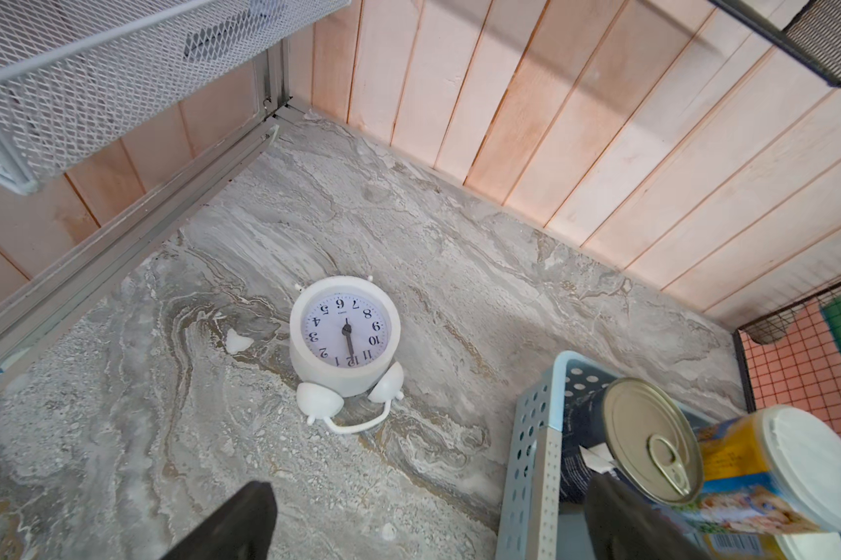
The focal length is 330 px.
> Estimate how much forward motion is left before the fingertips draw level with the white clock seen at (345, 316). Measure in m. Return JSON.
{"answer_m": 0.179}
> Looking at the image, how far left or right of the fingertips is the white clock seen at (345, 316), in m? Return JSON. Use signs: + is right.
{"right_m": -0.071}
